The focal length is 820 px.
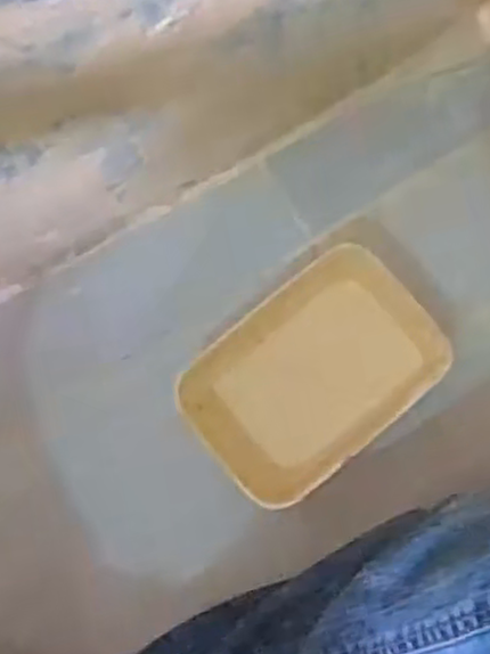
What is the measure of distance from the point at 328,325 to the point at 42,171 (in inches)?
8.51

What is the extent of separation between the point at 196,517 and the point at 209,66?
0.31m

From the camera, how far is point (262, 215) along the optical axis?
656mm

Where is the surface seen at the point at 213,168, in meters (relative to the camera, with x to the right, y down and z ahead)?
(-0.022, -0.122, 0.649)

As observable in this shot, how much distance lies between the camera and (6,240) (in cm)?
57.9

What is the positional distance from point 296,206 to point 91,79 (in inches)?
9.09

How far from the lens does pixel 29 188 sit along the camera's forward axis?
0.54 m

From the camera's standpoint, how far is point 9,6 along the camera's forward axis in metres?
0.39

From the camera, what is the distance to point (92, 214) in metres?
0.60

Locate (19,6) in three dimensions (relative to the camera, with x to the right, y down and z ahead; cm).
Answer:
(-10.1, -14.5, 39.3)

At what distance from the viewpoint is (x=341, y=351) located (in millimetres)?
588

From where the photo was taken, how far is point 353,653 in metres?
0.45

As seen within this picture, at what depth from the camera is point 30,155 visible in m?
0.50

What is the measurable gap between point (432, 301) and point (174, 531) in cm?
25.9

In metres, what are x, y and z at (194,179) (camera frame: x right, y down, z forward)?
(-0.037, -0.112, 0.648)

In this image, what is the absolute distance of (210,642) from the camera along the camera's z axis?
20.15 inches
